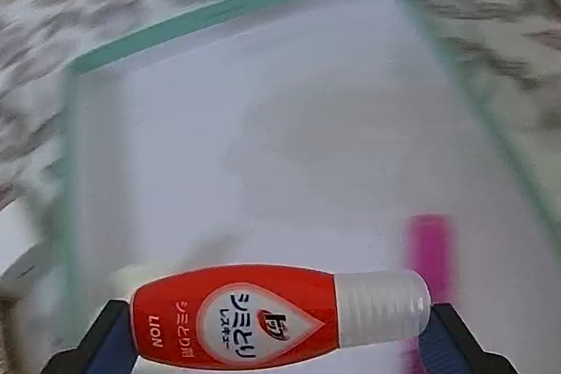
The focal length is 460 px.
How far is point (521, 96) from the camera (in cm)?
25.3
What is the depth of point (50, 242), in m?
0.25
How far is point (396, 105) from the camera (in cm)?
26.1
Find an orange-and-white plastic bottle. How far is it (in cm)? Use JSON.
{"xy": [243, 315], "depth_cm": 10.6}
